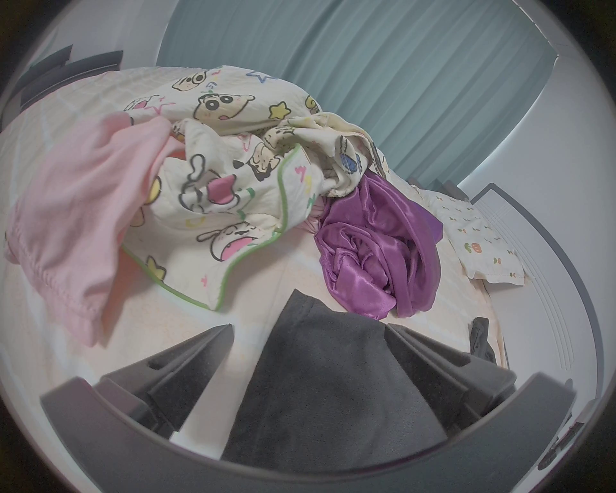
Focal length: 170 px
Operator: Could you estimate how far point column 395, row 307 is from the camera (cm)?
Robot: Approximately 17.0 centimetres.
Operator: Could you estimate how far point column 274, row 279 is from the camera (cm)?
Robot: Approximately 12.5 centimetres.
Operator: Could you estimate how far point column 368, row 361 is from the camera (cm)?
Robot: Approximately 10.9 centimetres.
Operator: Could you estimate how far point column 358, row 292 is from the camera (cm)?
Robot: Approximately 13.4 centimetres.
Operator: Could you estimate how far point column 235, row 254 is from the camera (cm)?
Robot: Approximately 9.2 centimetres.
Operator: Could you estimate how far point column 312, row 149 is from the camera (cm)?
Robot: Approximately 11.3 centimetres.
